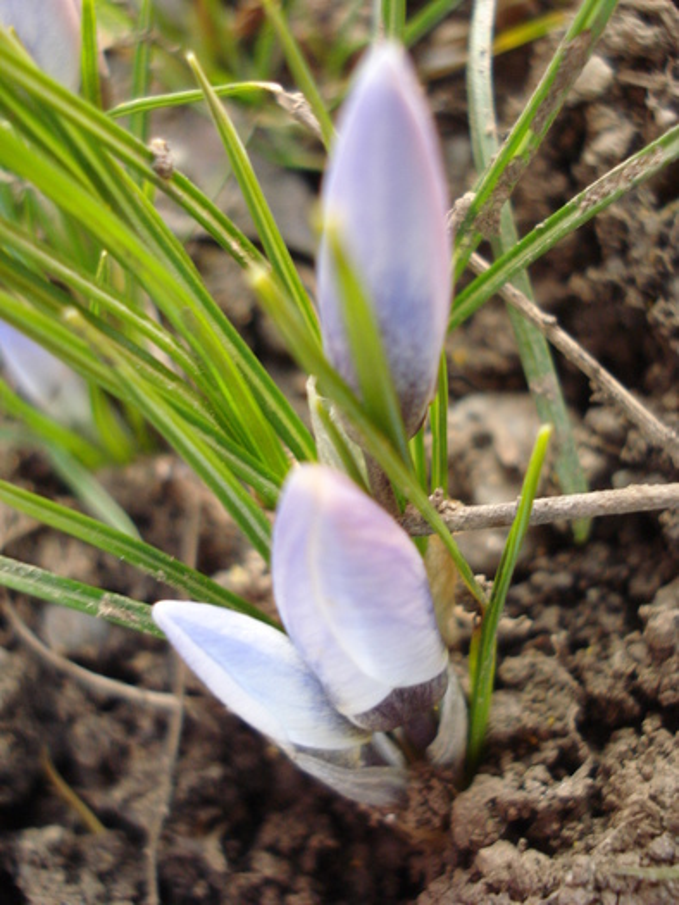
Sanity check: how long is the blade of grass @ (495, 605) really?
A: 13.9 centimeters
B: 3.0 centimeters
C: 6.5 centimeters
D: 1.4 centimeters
B
